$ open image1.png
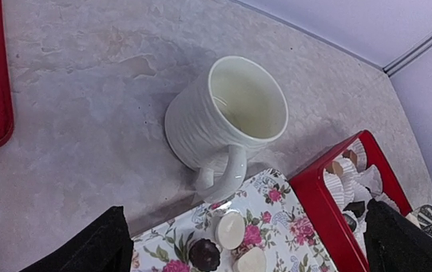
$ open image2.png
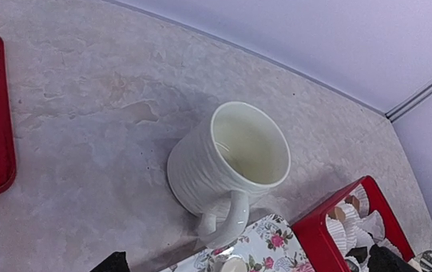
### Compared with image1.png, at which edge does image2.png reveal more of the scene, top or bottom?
top

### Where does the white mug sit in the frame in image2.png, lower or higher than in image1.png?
lower

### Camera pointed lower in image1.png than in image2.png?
yes

